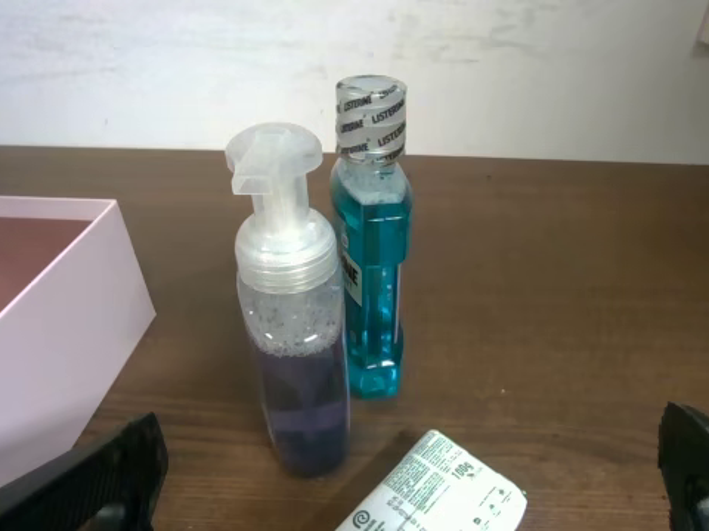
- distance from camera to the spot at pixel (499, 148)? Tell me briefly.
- From where the picture was taken, the spot at pixel (499, 148) is about 23.1 inches away.
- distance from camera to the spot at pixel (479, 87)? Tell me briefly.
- From where the picture was taken, the spot at pixel (479, 87) is about 21.5 inches away.
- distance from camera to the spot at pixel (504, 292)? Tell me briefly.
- From where the picture was taken, the spot at pixel (504, 292) is about 14.5 inches away.
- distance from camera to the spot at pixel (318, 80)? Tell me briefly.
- From where the picture was taken, the spot at pixel (318, 80) is about 21.9 inches away.
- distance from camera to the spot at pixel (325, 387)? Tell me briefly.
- From where the picture was taken, the spot at pixel (325, 387) is about 8.3 inches away.
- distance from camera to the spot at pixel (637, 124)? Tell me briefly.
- From where the picture was taken, the spot at pixel (637, 124) is about 21.8 inches away.
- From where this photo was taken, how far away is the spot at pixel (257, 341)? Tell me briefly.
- In camera coordinates, the spot at pixel (257, 341) has a depth of 7.7 inches.
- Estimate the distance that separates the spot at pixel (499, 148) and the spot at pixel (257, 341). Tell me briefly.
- Between the spot at pixel (499, 148) and the spot at pixel (257, 341), the distance is 19.0 inches.
